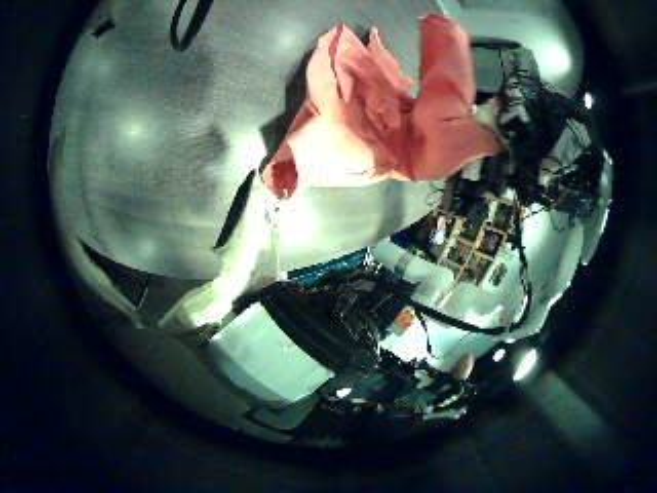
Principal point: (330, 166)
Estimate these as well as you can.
The estimated depth of pixel 423,278 from the camera is 37 centimeters.
Comparing pixel 200,161 and pixel 302,257, the smaller distance from the camera belongs to pixel 200,161.
The range from the camera to pixel 339,255 is 32 centimeters.
Measured from the camera, pixel 395,114 is 27 centimeters away.
